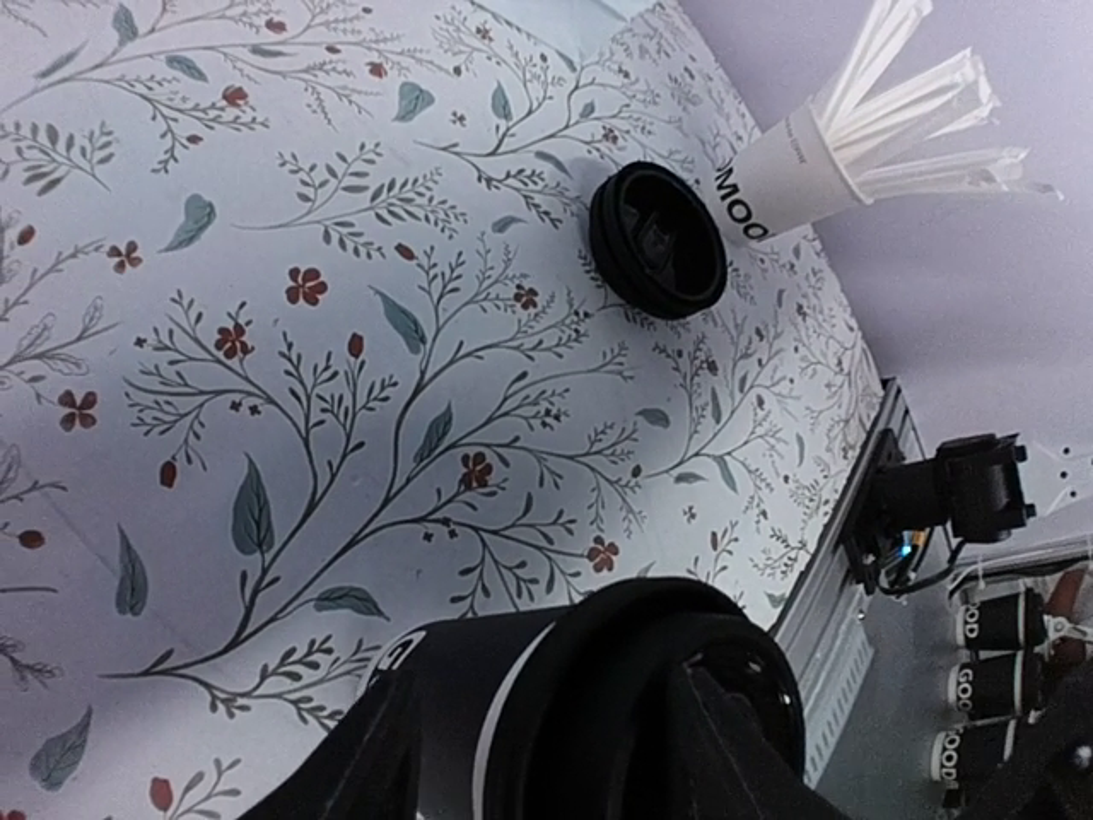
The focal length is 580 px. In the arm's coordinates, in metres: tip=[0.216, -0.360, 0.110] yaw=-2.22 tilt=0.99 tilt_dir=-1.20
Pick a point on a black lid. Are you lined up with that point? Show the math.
Black lid: at (654, 238)
Where the gripper would land if it went straight down: (544, 696)
Offset right in the picture: about 0.151 m
Offset up in the picture: about 0.215 m
Picture right, in the arm's axes = (cos(yaw), sin(yaw)) = (cos(-2.22), sin(-2.22)) = (-0.605, -0.797)
Picture up, in the arm's axes = (-sin(yaw), cos(yaw)) = (0.797, -0.605)
Move = offset right * picture right + offset up * picture up = 0.151 * (-0.605, -0.797) + 0.215 * (0.797, -0.605) = (0.080, -0.250) m
Goal = tip + move = (0.216, -0.360) + (0.080, -0.250) = (0.296, -0.610) m
Length of the move = sqrt(0.080^2 + (-0.250)^2) = 0.262 m
Lined up (within 0.02 m)? 0.262 >= 0.02, so no
